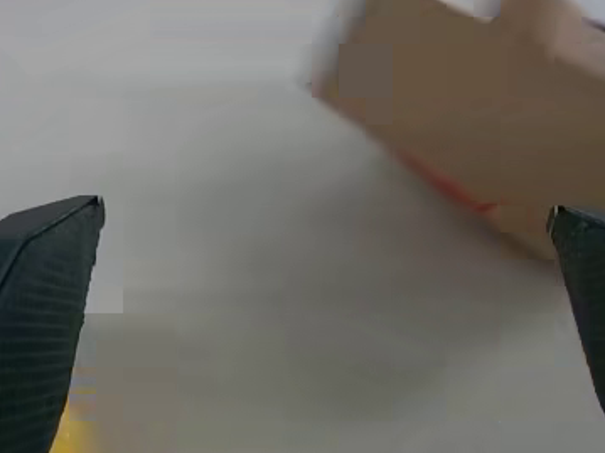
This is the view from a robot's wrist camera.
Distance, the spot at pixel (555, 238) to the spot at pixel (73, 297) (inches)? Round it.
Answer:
3 inches
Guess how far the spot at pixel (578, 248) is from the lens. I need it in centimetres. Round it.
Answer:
10 centimetres
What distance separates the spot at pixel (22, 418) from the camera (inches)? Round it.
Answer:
3 inches
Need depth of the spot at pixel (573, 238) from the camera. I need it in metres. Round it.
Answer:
0.10 metres
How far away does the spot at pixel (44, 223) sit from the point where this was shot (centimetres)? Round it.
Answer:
8 centimetres
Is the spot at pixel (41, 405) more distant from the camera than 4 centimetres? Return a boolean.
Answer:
true
